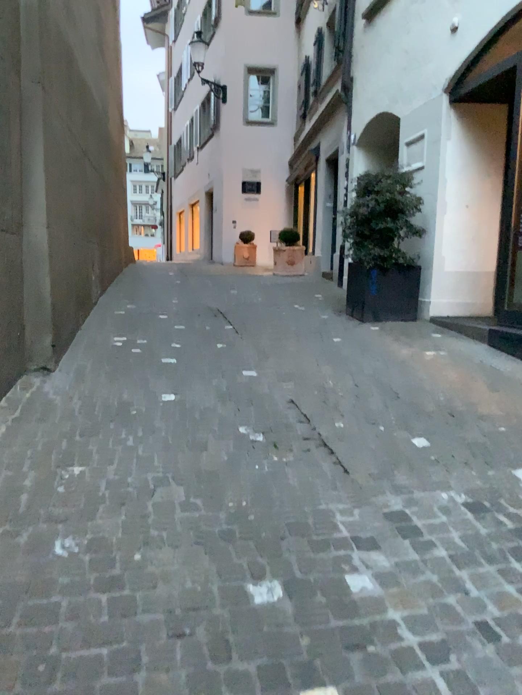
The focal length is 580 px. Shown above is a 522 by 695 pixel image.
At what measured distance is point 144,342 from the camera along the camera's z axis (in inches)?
192

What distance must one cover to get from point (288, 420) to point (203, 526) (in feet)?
4.14

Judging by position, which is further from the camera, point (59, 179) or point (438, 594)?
point (59, 179)

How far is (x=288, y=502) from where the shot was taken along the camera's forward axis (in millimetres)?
2418

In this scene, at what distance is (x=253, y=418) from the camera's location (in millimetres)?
3357

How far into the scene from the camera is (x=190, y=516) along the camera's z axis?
7.34ft

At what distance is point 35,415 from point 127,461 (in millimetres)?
793

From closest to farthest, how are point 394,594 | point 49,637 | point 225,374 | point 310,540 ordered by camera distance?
point 49,637, point 394,594, point 310,540, point 225,374

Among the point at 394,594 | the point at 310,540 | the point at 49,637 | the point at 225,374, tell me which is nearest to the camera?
the point at 49,637

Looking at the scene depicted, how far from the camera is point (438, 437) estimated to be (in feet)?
10.3

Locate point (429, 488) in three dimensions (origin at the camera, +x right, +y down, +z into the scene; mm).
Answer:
(760, 668, 2580)

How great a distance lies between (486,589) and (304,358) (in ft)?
9.38

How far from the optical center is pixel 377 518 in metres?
2.33

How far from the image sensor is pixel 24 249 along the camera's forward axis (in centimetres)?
361

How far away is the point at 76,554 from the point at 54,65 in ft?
11.4

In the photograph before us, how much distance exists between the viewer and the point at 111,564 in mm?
1899

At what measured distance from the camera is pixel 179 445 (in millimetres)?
2887

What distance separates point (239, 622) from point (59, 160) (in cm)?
363

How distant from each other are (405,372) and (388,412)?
870 mm

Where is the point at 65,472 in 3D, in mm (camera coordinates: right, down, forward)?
(-844, 575, 2496)

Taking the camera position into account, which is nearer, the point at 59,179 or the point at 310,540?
the point at 310,540

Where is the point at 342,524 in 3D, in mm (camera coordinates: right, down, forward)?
(327, 729, 2277)
